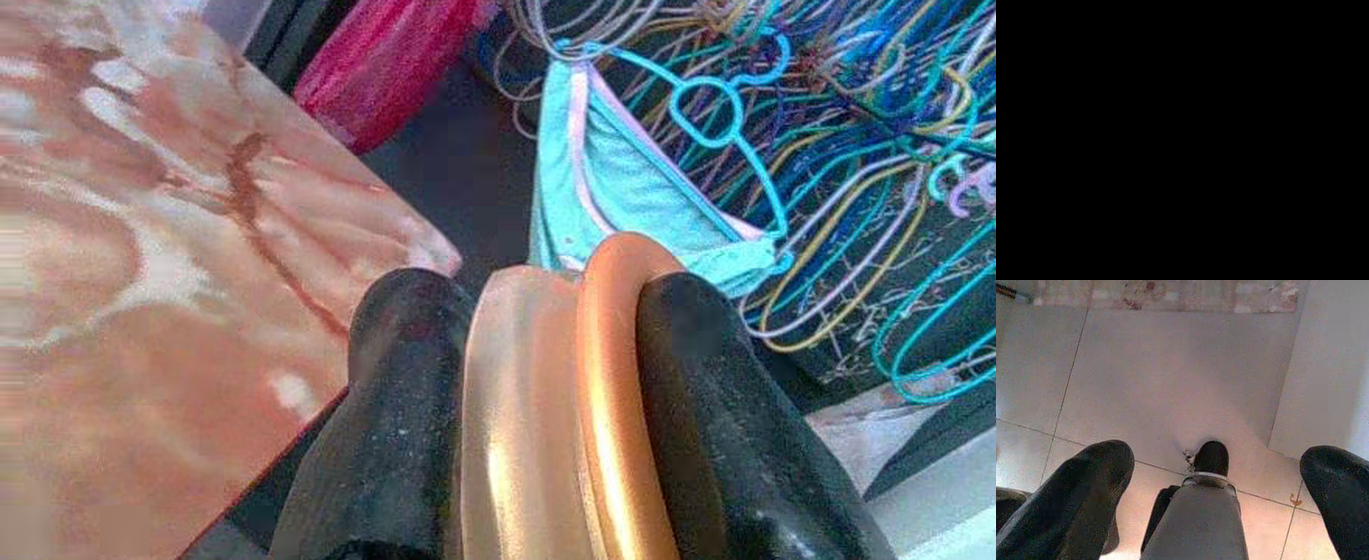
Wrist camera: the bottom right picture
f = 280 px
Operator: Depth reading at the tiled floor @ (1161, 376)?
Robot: 62.9 cm.
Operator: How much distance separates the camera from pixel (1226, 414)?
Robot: 59.7 cm.
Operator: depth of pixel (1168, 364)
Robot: 62.8 cm.
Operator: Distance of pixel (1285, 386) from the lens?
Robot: 56.9 cm.
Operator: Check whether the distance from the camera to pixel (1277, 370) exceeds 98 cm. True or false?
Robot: False.
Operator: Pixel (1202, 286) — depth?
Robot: 62.0 cm.
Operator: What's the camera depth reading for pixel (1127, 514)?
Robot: 63.3 cm.
